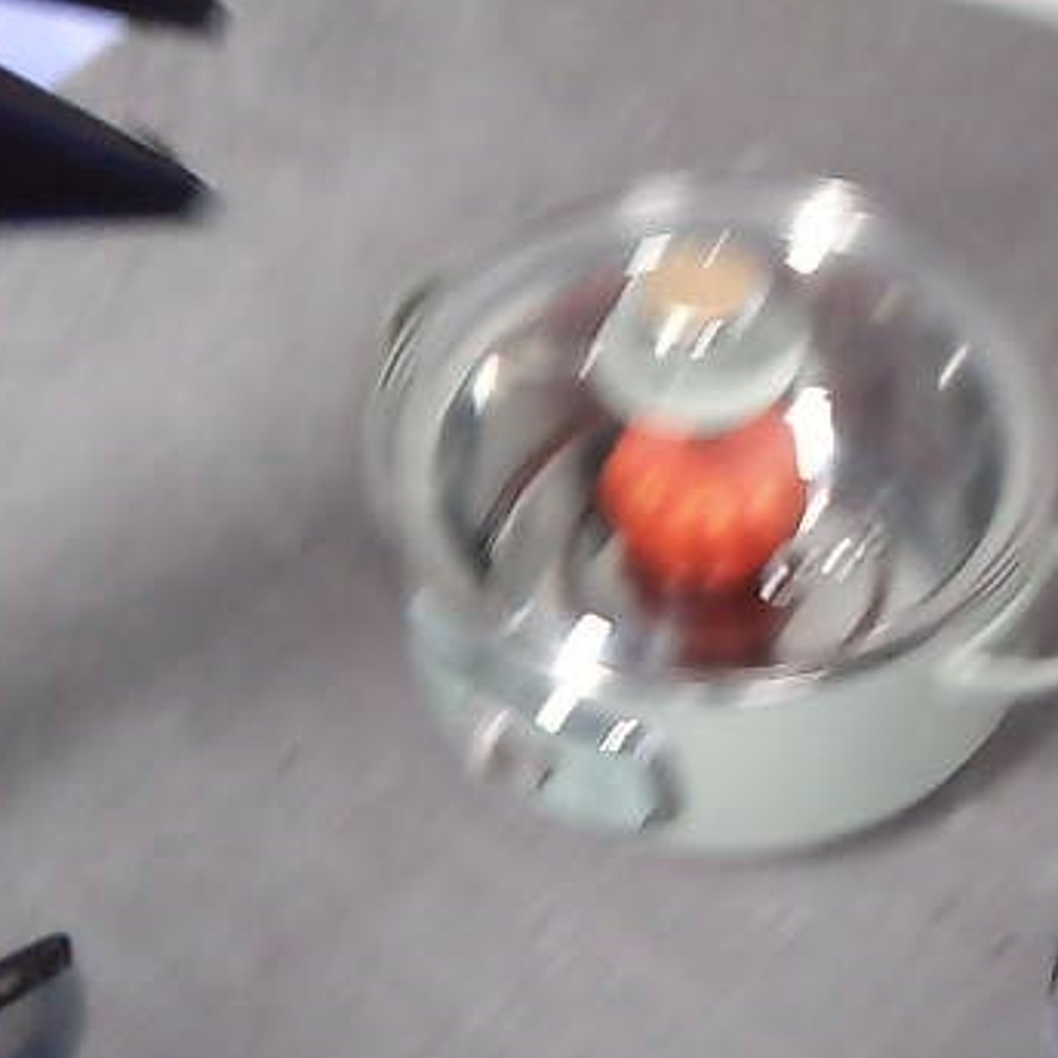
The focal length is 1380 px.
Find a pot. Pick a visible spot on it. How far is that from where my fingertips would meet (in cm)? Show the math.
Where the fingertips would meet: at (570, 973), depth ≈ 13.4 cm
Pot: at (795, 779), depth ≈ 47.1 cm
Ahead = object depth - fingertip depth = 47.1 - 13.4 = 33.7 cm
Right of the fingertips ≈ 7.6 cm
Down from the fingertips ≈ -0.1 cm
Straight-line distance = sqrt(ahead^2 + right^2 + down^2) = sqrt(33.7^2 + 7.6^2 + (-0.1)^2) = 34.5 cm
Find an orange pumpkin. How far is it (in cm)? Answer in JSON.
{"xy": [702, 505], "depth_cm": 51.0}
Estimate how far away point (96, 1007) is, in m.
0.55
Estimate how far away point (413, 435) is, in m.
0.52
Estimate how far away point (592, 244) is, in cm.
53.9
